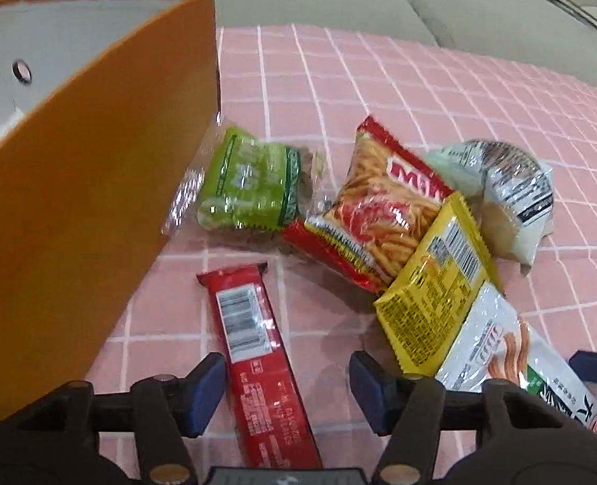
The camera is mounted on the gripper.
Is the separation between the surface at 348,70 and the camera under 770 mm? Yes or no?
Yes.

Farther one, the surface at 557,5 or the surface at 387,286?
The surface at 557,5, it's more distant.

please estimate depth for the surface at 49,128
96 mm from the camera.

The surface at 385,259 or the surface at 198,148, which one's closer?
The surface at 385,259 is closest.

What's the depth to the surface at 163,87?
Around 150 mm.

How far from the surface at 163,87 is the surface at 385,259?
Best guess: 122 mm.

